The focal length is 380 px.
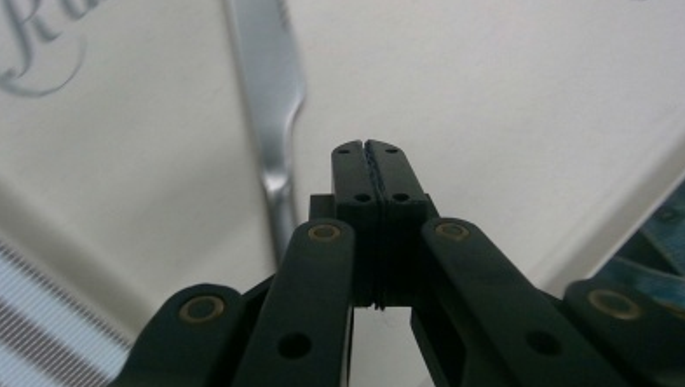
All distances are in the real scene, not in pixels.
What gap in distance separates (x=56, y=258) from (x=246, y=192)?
0.064m

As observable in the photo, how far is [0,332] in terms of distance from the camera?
0.126m

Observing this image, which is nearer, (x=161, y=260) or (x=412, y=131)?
(x=161, y=260)

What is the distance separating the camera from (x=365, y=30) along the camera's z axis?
144 mm

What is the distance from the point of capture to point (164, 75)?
0.127 meters

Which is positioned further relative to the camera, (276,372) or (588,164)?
(588,164)

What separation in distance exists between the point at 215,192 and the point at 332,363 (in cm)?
10.1

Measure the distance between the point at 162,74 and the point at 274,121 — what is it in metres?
0.040

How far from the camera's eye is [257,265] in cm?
14.4

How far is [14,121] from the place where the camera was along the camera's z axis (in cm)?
11.6

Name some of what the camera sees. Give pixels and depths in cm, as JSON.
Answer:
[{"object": "knife", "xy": [269, 96], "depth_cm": 13.8}]

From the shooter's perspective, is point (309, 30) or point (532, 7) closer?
point (309, 30)

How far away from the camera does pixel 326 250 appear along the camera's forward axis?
0.235ft

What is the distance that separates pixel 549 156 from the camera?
17.6 centimetres

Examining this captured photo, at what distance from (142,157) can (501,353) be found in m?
0.124

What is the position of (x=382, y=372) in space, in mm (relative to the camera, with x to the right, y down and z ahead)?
(17, 78, 166)

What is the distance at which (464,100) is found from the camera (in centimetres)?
16.0

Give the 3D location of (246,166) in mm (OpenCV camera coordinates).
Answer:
(-35, -10, 138)
